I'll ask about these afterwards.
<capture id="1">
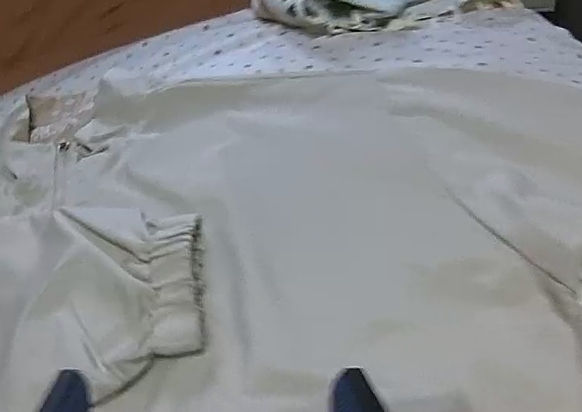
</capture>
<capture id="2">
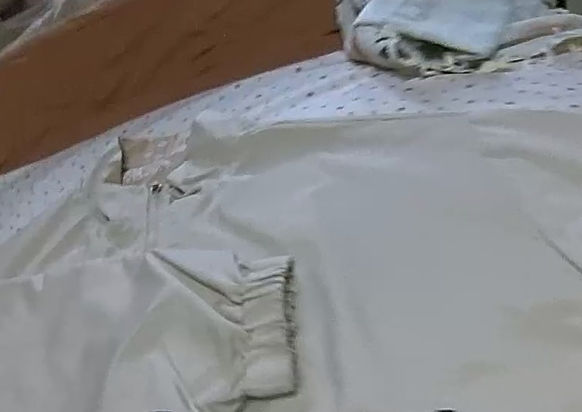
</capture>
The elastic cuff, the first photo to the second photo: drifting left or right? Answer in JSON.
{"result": "right"}

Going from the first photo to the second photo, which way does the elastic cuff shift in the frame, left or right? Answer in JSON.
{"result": "right"}

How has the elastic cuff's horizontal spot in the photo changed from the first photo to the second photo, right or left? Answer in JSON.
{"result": "right"}

